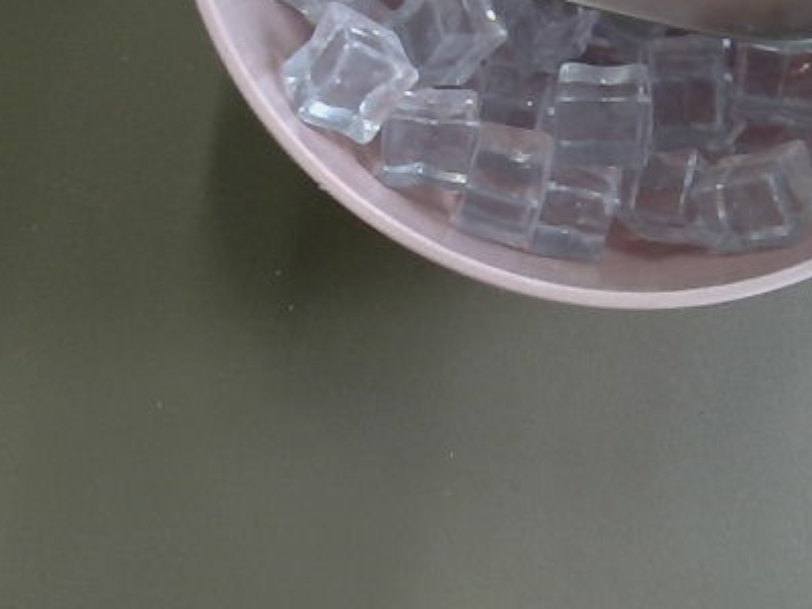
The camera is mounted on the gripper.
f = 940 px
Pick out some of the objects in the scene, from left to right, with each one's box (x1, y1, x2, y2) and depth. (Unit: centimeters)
clear plastic ice cube: [282, 4, 418, 144], 22.3 cm
clear plastic ice cube: [376, 89, 479, 191], 24.3 cm
clear plastic ice cube: [455, 126, 554, 248], 24.6 cm
clear plastic ice cube: [469, 55, 554, 128], 24.4 cm
clear plastic ice cube: [528, 166, 621, 262], 24.7 cm
clear plastic ice cube: [544, 63, 654, 166], 24.2 cm
clear plastic ice cube: [591, 10, 672, 65], 24.0 cm
clear plastic ice cube: [619, 148, 706, 244], 24.6 cm
clear plastic ice cube: [641, 35, 737, 154], 24.1 cm

